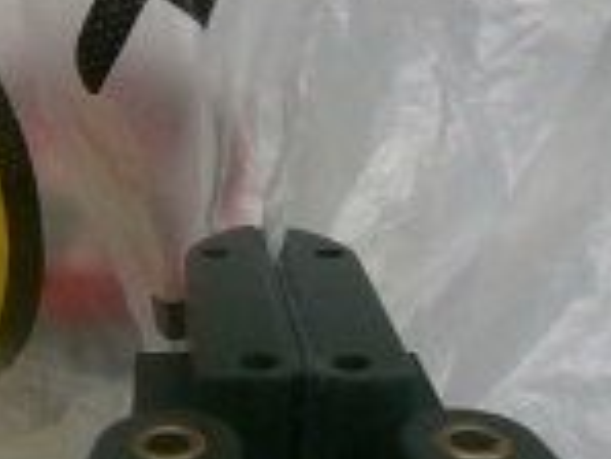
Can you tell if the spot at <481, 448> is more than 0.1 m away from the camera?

no

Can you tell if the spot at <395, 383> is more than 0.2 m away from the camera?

no

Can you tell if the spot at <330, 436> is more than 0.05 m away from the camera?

yes

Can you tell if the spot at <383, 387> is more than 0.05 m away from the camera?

yes

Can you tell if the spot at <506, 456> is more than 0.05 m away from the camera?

yes

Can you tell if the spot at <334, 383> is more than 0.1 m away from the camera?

no

